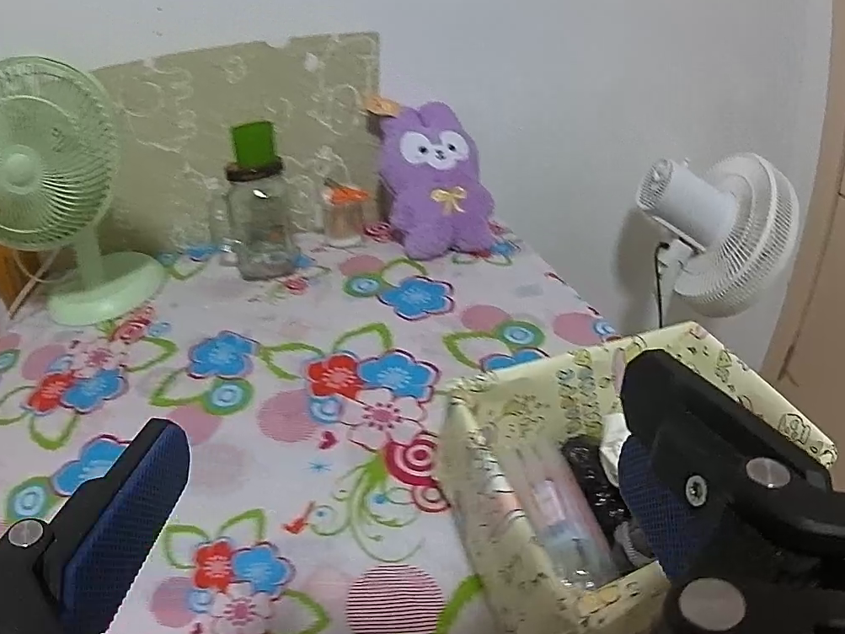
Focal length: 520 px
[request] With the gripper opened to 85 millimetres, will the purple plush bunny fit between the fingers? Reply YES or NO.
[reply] NO
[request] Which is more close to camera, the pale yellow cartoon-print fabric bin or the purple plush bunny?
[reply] The pale yellow cartoon-print fabric bin
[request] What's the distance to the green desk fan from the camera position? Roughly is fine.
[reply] 396 millimetres
